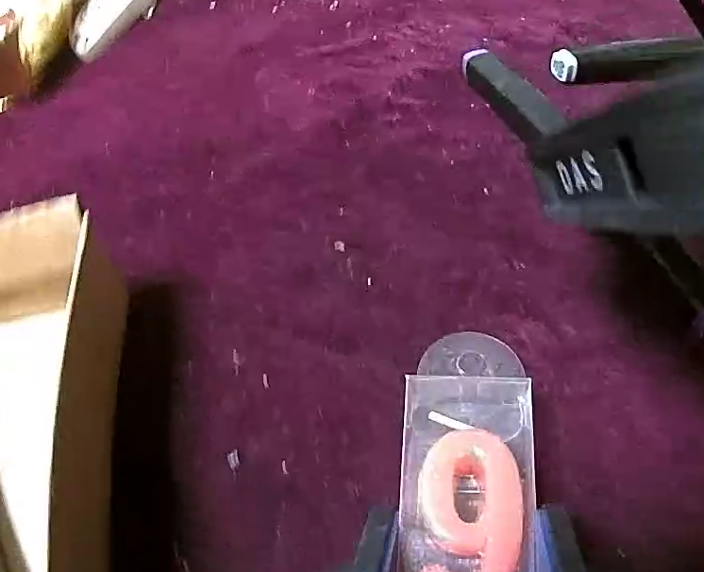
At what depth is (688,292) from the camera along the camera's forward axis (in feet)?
0.47

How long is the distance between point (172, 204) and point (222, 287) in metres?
0.05

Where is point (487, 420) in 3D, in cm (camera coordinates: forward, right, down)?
(12.6, 3.0, 3.0)

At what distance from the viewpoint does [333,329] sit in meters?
0.16

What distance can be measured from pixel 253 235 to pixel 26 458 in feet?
0.32

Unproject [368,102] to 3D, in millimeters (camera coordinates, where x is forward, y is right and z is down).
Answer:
(224, 4, -73)

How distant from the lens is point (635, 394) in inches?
5.32

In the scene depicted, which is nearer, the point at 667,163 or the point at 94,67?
the point at 667,163

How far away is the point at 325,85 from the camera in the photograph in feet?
0.77

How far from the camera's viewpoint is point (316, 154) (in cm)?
20.6

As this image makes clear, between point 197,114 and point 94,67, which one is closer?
point 197,114

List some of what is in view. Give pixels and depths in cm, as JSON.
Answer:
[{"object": "maroon cloth", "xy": [318, 194], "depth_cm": 19.2}]

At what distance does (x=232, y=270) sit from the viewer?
175 millimetres

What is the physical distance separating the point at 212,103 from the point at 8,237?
0.11 meters

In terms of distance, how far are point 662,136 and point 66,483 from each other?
0.403ft

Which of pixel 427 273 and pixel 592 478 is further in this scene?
pixel 427 273

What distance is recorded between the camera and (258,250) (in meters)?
0.18

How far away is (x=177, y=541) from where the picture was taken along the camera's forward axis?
125 millimetres
